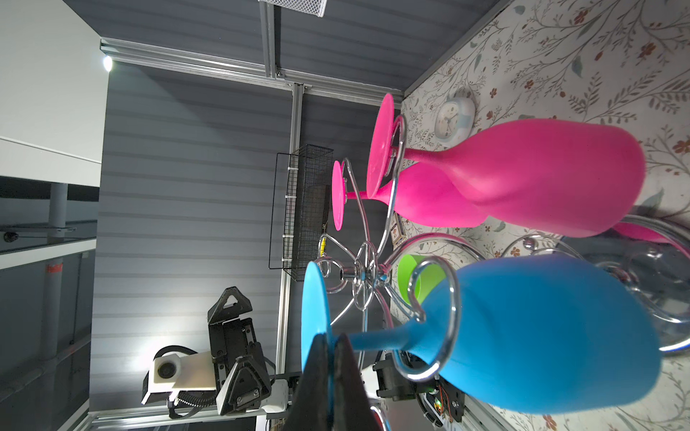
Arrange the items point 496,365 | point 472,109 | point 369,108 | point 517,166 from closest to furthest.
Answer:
point 496,365 < point 517,166 < point 472,109 < point 369,108

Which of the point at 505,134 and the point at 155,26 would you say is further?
the point at 155,26

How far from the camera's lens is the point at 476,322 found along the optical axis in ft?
0.396

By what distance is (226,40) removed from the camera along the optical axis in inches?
26.72

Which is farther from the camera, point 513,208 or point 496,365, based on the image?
point 513,208

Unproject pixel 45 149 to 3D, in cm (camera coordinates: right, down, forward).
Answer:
(-201.8, -39.7, 169.5)

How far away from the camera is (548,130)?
0.538 feet

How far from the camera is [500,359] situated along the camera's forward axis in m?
0.112

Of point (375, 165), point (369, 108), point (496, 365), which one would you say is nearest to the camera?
point (496, 365)

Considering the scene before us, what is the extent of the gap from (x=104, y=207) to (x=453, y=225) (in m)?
0.927

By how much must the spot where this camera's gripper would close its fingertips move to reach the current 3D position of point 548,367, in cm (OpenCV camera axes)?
(9.8, 1.6, 1.4)

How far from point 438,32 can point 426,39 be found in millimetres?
33

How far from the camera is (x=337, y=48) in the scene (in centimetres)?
68.0

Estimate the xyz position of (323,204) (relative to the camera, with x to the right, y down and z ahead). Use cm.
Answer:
(-2.6, -1.4, 71.3)

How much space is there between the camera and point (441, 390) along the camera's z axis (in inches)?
21.87

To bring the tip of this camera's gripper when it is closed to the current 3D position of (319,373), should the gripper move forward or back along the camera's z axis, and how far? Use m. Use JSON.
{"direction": "back", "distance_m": 0.023}

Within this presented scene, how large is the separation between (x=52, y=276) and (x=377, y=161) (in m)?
2.867

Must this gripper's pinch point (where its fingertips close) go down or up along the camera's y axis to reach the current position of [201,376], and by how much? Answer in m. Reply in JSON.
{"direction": "down", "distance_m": 0.167}

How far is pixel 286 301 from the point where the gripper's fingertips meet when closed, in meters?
0.774

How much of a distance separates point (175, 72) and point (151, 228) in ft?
1.539

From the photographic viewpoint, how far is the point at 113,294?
721 millimetres

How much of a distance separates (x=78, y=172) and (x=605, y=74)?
295.5cm

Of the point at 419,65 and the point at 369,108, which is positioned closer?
the point at 419,65

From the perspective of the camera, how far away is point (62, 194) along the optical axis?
1947mm

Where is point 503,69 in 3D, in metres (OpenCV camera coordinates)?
(0.327, -0.252, 0.461)

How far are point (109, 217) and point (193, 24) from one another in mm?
569

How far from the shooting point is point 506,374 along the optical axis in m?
0.112
